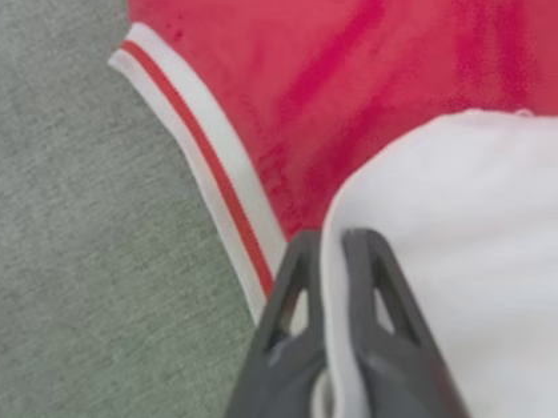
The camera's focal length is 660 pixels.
Query: Compute the depth of the surface at (169, 265) in camera coordinates. Report lengths in millimeters. Return JSON.
Result: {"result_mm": 187}
Query: Give the depth of the surface at (77, 240) relative to the camera. Report lengths in millimeters. Return JSON.
Result: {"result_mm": 194}
Query: Please compare the surface at (41, 224) and the surface at (502, 177) and say which is nearer to the camera. Return JSON.
Result: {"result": "surface at (502, 177)"}
Query: Which lies at a shorter distance from the camera: the surface at (89, 133) or the surface at (492, 101)? Return JSON.
Result: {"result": "surface at (492, 101)"}
Query: Taking depth into account, what's the distance between the surface at (169, 265) and the surface at (89, 133), in millimeters? Return JSON.
Result: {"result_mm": 47}
Query: How far off is the surface at (47, 288) from whoever took this picture, in millimeters? Return JSON.
Result: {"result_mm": 194}
